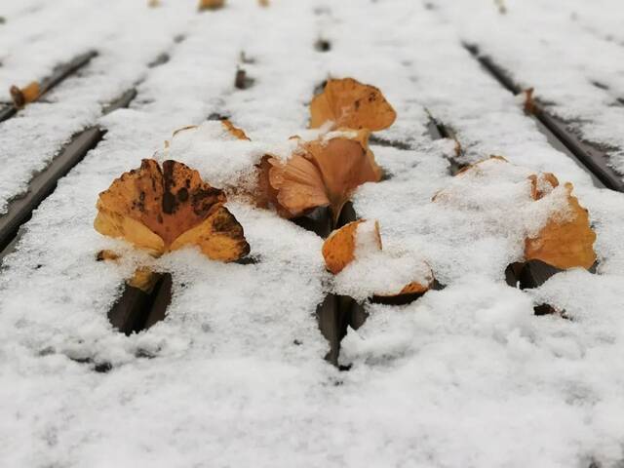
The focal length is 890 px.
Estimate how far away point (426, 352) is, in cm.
30.8
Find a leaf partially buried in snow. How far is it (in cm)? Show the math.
Location: (528, 211)
Edges: (458, 174), (595, 253)
Size in pixels = sqrt((595 - 458)^2 + (253 - 174)^2) = 158 px
Physical size: about 6.4 cm
Distance from the camera = focal length * physical size / size in pixels = 890 * 6.4 / 158 = 36.1 cm
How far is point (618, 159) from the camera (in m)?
0.437
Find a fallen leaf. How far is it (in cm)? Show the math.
Location: (557, 230)
Edges: (473, 164), (594, 257)
Size in pixels = sqrt((594 - 473)^2 + (257 - 164)^2) = 153 px
Physical size: about 5.9 cm
Distance from the camera = focal length * physical size / size in pixels = 890 * 5.9 / 153 = 34.3 cm
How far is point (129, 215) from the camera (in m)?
0.333
